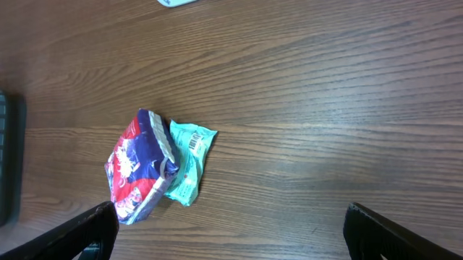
Could you work out how far sideways the hand needs to shift to line up with the green pouch at 192,136? Roughly is fine.
=> Left 2 inches
In gripper-forward terms, how far away is the green pouch at 192,136 from the tips? Roughly is fine.
=> Approx. 10 inches
sideways offset the packet at 142,166 vs gripper
Roughly is fine.
=> Left 5 inches
Tell me how much farther the gripper must advance to line up with the packet at 142,166. Roughly is fine.
=> Approx. 7 inches
